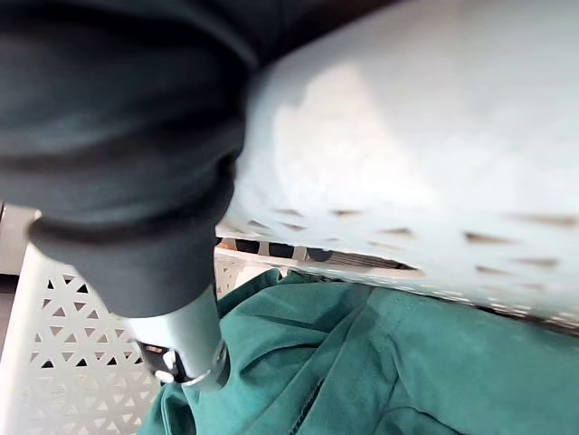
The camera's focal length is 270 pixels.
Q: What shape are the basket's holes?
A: The holes are triangular.
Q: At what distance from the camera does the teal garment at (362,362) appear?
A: about 129 mm
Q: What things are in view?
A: A robot arm with a dark sleeve, teal fabric and white perforated baskets are in view.
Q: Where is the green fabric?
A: The green fabric is in a white perforated basket.
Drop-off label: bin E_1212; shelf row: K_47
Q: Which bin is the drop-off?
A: The drop-off is bin E_1212.
